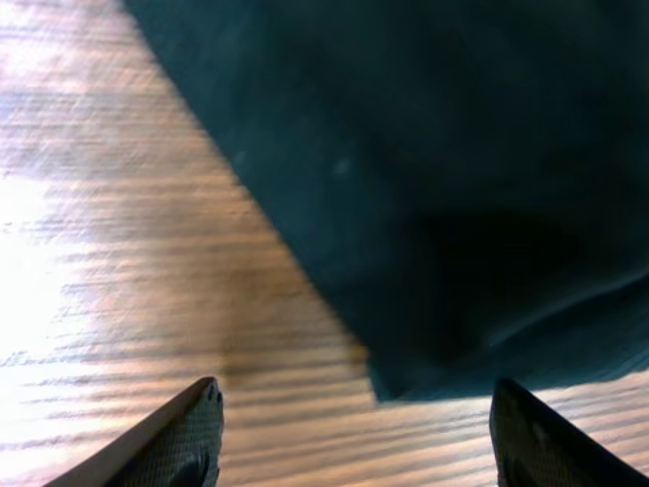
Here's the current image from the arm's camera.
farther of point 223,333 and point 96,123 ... point 223,333
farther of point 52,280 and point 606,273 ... point 606,273
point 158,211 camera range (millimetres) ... 86
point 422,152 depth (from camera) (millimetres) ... 95
